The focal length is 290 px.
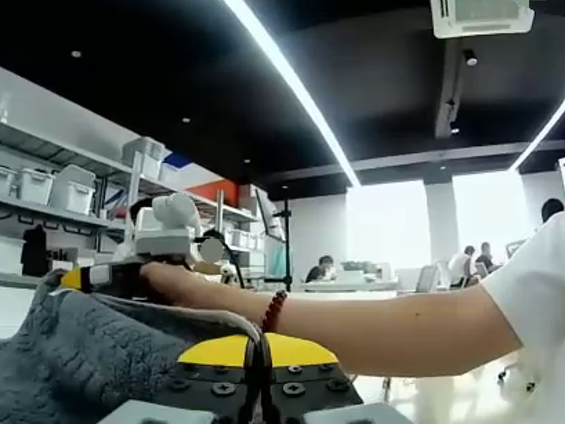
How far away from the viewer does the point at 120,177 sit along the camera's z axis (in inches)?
109.95

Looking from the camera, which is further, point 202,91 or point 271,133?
point 271,133

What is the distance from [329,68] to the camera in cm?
293.9

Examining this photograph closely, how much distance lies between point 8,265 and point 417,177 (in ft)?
21.341

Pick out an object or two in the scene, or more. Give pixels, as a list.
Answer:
- beaded bracelet (275,311)
- grey towel (84,365)

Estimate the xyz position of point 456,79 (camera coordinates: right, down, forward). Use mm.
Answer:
(2148, -1562, 2809)

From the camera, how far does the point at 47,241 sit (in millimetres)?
2165

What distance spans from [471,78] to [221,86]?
3084mm

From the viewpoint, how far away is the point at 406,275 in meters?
5.040

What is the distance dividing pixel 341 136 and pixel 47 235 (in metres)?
4.209

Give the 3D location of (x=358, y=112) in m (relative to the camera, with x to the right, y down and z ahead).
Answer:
(1.080, -1.372, 3.822)

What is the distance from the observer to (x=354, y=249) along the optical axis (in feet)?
18.904

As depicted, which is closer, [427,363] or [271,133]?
[427,363]

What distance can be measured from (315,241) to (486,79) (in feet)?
14.391

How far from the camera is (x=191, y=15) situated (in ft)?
6.622

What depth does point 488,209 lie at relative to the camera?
5079 mm

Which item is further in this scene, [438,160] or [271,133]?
[438,160]

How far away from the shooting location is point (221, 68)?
9.005ft
